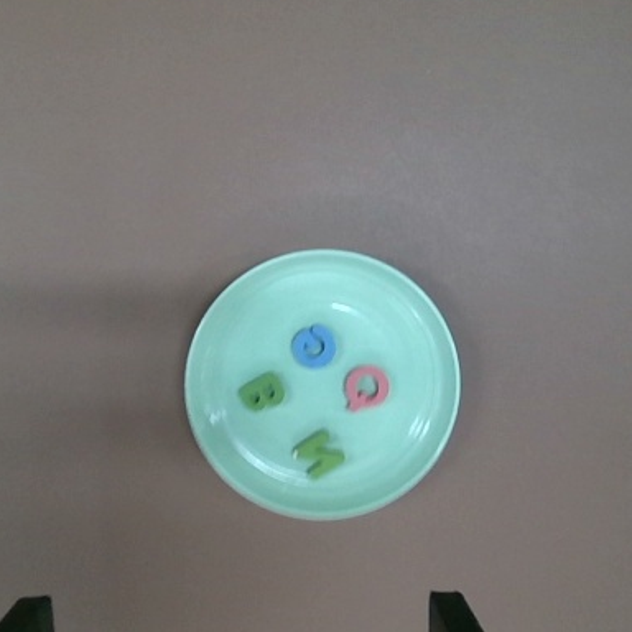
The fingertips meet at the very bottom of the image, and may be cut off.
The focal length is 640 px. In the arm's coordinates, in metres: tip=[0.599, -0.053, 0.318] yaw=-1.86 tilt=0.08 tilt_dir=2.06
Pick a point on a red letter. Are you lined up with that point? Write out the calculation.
Red letter: pixel (364, 385)
Spot straight below the gripper: (290, 377)
Gap right in the picture: about 0.055 m
Gap up in the picture: about -0.007 m
Picture right, in the arm's axes = (cos(yaw), sin(yaw)) = (cos(-1.86), sin(-1.86)) = (-0.285, -0.958)
Picture up, in the arm's axes = (-sin(yaw), cos(yaw)) = (0.958, -0.285)
Move = gap right * picture right + gap up * picture up = 0.055 * (-0.285, -0.958) + (-0.007) * (0.958, -0.285) = (-0.022, -0.051) m
Target = tip + move = (0.599, -0.053) + (-0.022, -0.051) = (0.577, -0.104) m
Distance to move = sqrt((-0.022)^2 + (-0.051)^2) = 0.056 m
Lined up (within 0.02 m)? 0.056 >= 0.02, so no
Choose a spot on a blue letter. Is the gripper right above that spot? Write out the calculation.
Blue letter: pixel (316, 348)
Spot straight below the gripper: (290, 377)
Gap right in the picture: about 0.020 m
Gap up in the picture: about 0.022 m
Picture right, in the arm's axes = (cos(yaw), sin(yaw)) = (cos(-1.86), sin(-1.86)) = (-0.285, -0.958)
Picture up, in the arm's axes = (-sin(yaw), cos(yaw)) = (0.958, -0.285)
Move = gap right * picture right + gap up * picture up = 0.020 * (-0.285, -0.958) + 0.022 * (0.958, -0.285) = (0.015, -0.025) m
Target = tip + move = (0.599, -0.053) + (0.015, -0.025) = (0.614, -0.078) m
Distance to move = sqrt(0.015^2 + (-0.025)^2) = 0.029 m
Lined up (within 0.02 m)? 0.029 >= 0.02, so no
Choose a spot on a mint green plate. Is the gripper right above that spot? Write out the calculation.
Mint green plate: pixel (413, 306)
Spot straight below the gripper: (290, 377)
Gap right in the picture: about 0.090 m
Gap up in the picture: about 0.053 m
Picture right, in the arm's axes = (cos(yaw), sin(yaw)) = (cos(-1.86), sin(-1.86)) = (-0.285, -0.958)
Picture up, in the arm's axes = (-sin(yaw), cos(yaw)) = (0.958, -0.285)
Move = gap right * picture right + gap up * picture up = 0.090 * (-0.285, -0.958) + 0.053 * (0.958, -0.285) = (0.025, -0.101) m
Target = tip + move = (0.599, -0.053) + (0.025, -0.101) = (0.624, -0.154) m
Distance to move = sqrt(0.025^2 + (-0.101)^2) = 0.104 m
Lined up (within 0.02 m)? 0.104 >= 0.02, so no
